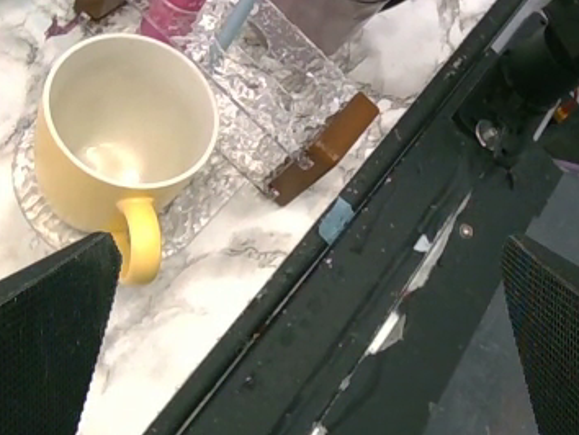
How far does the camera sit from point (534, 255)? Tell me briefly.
12.7 centimetres or so.
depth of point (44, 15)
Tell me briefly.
Maybe 41.2 centimetres.
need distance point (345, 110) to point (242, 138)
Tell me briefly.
Estimated: 8.4 centimetres.
